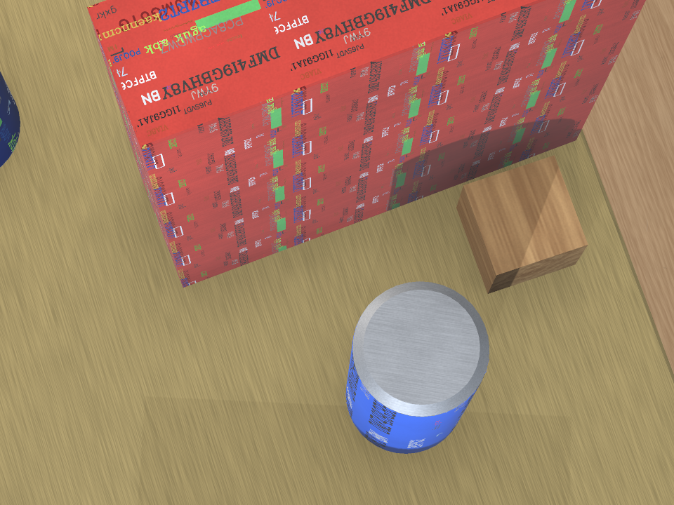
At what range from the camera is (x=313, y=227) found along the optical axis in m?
0.898

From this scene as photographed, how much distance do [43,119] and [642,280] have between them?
3.092 ft

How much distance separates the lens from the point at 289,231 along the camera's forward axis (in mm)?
887

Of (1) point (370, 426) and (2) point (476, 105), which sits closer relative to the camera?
(2) point (476, 105)

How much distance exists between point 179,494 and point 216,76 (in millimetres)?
272

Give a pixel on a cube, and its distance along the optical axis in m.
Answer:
(521, 224), 0.881 m

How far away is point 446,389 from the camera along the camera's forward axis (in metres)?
0.772

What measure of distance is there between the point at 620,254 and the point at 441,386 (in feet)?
0.595

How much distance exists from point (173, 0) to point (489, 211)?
0.781 ft

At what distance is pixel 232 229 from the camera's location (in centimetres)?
84.1

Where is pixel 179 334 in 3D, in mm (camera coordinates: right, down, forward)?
(-71, 37, 911)

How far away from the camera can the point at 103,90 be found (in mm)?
935

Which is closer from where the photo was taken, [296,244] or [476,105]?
[476,105]

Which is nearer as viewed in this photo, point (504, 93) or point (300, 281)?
point (504, 93)

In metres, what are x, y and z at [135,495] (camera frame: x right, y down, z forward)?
(-0.089, 0.108, 0.896)

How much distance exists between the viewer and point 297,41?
68.7 centimetres

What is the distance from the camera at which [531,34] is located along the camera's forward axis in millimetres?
728

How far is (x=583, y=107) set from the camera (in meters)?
0.873
